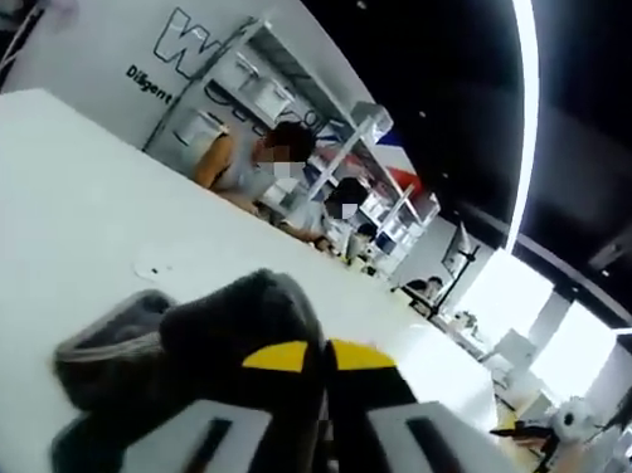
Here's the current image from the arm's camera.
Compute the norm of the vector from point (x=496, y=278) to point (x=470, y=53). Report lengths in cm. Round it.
470 centimeters.
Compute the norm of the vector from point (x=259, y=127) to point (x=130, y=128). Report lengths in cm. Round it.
123 centimeters.
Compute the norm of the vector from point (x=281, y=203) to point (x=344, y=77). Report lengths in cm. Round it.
168 centimeters.
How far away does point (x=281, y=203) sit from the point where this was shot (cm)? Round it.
255 centimeters.
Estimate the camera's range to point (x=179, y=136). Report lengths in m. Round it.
1.84 meters.
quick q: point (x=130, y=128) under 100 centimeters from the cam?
No.
